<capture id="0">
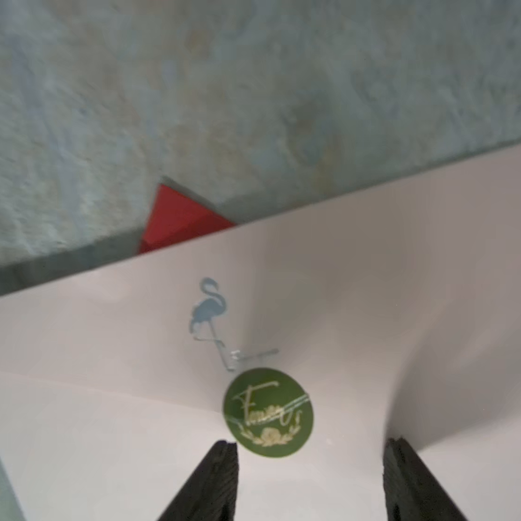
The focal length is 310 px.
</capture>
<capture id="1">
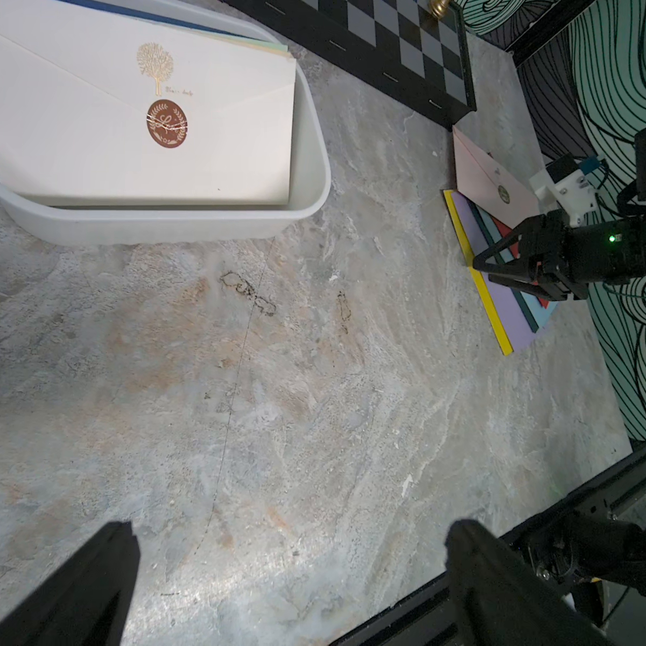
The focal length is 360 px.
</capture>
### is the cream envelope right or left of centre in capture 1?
left

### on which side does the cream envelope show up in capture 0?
right

